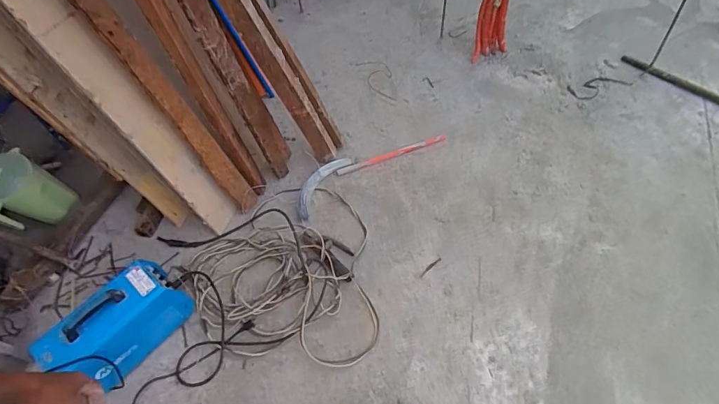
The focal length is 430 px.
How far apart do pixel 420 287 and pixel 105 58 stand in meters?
1.08

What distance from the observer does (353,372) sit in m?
1.22

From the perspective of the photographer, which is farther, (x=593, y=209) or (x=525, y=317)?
(x=593, y=209)

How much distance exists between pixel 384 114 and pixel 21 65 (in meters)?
1.22

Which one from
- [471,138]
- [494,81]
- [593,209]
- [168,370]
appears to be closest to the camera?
[168,370]

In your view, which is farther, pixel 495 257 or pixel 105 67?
pixel 495 257

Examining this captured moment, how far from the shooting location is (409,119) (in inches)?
71.44

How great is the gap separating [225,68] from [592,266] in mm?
1304

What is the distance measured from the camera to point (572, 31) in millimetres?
2187

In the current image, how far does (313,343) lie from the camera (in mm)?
1258

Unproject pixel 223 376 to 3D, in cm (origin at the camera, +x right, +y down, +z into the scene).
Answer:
(-39.2, 50.1, 122.5)

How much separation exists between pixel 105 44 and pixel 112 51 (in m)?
0.02

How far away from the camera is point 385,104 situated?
1.86 meters

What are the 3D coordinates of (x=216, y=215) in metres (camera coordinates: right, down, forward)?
(-0.480, 0.045, 1.432)

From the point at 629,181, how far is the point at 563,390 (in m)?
0.84

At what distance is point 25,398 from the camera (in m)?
0.49

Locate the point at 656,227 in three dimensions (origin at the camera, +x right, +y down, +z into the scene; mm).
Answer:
(1014, 86, 1491)

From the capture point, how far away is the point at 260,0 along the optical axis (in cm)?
125.4

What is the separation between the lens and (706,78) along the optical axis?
1.93m

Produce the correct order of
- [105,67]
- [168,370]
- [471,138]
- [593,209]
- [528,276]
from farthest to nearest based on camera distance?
[471,138], [593,209], [528,276], [168,370], [105,67]

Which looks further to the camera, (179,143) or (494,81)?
(494,81)

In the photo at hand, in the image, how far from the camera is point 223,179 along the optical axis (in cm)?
142.0

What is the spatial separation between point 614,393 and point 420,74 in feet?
4.79
